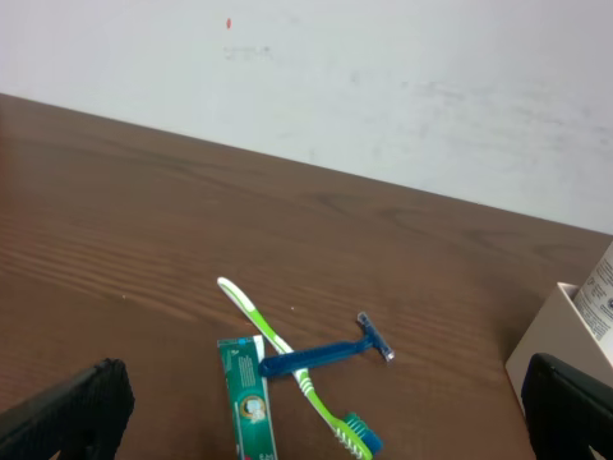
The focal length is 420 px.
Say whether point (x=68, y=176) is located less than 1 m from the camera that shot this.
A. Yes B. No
A
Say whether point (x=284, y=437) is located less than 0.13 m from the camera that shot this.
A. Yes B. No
B
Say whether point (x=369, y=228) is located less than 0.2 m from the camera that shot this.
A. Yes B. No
B
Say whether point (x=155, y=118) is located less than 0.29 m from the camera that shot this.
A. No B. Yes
A
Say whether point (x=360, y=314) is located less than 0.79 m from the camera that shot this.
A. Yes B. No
A
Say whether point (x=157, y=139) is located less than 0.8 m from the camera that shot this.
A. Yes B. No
A
